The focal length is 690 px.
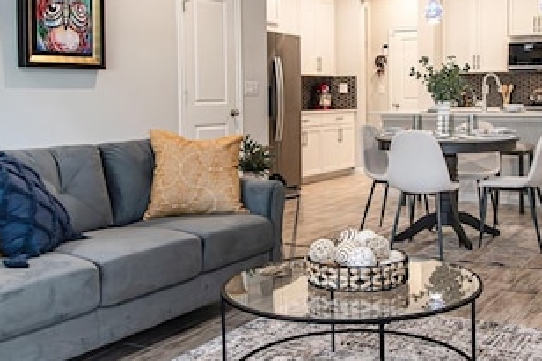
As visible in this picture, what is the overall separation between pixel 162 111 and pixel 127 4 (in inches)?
31.8

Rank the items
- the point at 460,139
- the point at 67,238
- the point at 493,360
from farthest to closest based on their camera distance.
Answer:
1. the point at 460,139
2. the point at 67,238
3. the point at 493,360

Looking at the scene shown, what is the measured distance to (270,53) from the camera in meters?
7.34

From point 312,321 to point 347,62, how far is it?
739cm

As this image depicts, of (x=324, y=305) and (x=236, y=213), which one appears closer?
(x=324, y=305)

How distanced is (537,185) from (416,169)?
97 cm

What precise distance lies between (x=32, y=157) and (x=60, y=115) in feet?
2.80

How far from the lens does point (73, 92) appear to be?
14.8 feet

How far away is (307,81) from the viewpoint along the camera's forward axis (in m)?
9.00

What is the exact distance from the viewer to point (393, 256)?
2.57 metres

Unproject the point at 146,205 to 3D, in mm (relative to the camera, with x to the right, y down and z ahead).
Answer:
(-682, 132, 4009)

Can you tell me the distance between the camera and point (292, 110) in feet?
25.5

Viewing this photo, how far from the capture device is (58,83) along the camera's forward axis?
14.5ft

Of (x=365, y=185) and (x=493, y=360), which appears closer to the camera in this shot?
(x=493, y=360)

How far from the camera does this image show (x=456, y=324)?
10.8 ft

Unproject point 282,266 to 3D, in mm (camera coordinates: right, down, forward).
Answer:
(53, 350, 2872)

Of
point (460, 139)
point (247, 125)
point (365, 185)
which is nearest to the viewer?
point (460, 139)

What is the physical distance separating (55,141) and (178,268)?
1.56 metres

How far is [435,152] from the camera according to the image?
14.4ft

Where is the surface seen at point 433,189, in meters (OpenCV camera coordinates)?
(1.07, 0.06, 4.46)

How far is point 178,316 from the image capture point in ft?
11.3

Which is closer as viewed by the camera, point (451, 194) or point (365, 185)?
point (451, 194)

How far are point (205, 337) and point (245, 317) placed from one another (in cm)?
31
